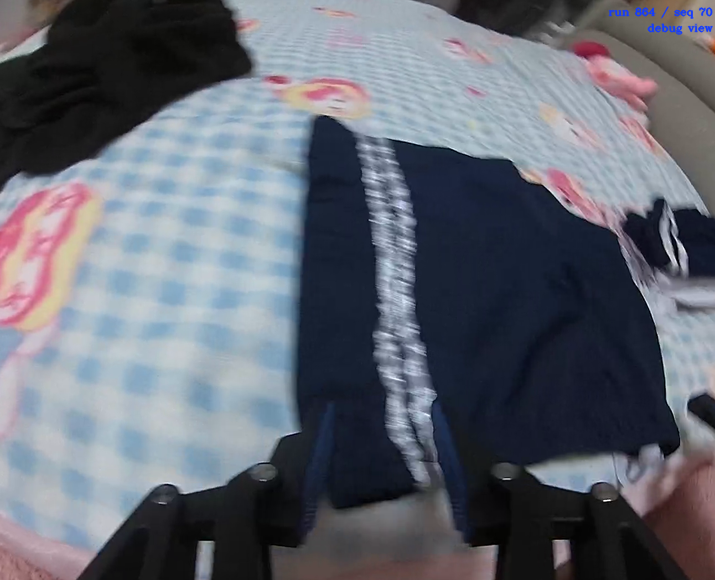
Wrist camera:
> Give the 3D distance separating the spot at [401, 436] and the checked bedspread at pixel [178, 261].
14.6 cm
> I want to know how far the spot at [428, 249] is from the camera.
21.8 cm
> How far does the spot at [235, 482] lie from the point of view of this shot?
6.9 cm
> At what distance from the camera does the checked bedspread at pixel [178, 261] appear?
16.8 cm
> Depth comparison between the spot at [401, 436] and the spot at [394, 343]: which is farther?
The spot at [394, 343]
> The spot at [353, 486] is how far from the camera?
12.7 cm
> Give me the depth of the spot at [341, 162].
23.9 cm
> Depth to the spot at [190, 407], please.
12.7 cm
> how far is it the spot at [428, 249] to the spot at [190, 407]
16.6 cm
